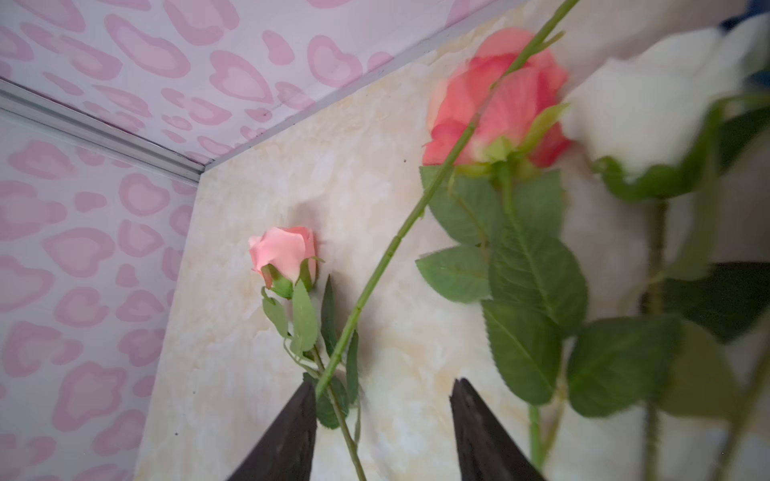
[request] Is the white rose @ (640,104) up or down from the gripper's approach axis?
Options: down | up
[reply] up
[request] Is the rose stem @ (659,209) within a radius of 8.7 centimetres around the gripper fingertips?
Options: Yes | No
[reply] No
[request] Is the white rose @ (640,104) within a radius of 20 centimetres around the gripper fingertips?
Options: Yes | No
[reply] Yes
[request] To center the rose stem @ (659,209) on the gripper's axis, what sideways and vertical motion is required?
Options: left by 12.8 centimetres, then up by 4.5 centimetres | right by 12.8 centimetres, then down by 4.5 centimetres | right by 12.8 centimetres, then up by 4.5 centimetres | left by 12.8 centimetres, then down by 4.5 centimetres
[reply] right by 12.8 centimetres, then up by 4.5 centimetres
